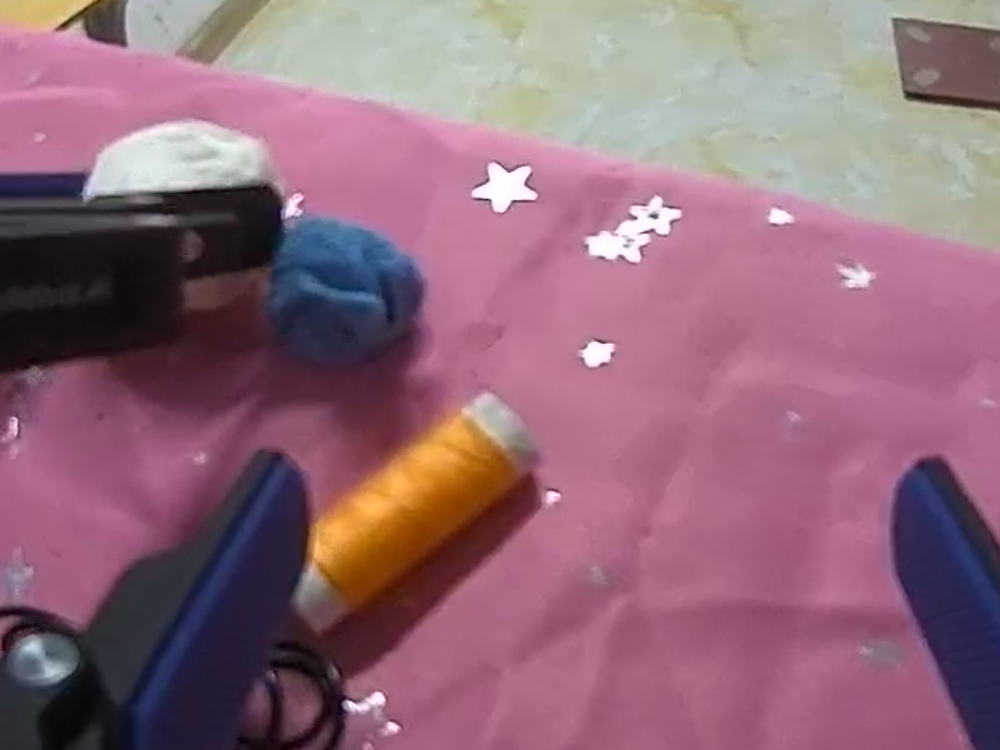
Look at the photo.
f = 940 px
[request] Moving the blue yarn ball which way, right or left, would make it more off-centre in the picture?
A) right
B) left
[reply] B) left
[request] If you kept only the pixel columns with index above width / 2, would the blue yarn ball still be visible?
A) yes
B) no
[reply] B) no
